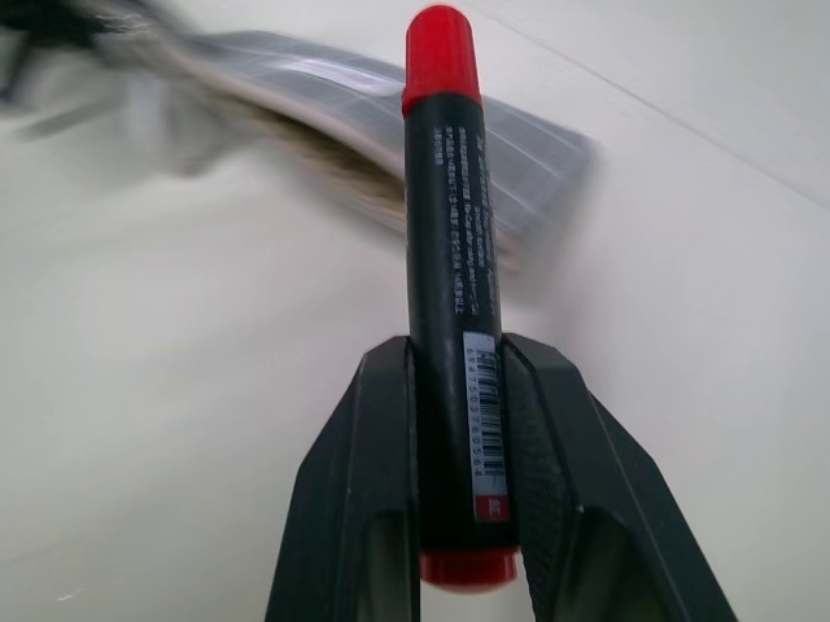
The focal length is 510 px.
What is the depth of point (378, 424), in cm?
6.6
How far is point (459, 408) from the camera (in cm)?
8.0
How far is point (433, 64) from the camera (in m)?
0.109
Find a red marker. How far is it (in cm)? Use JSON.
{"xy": [468, 528], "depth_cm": 7.4}
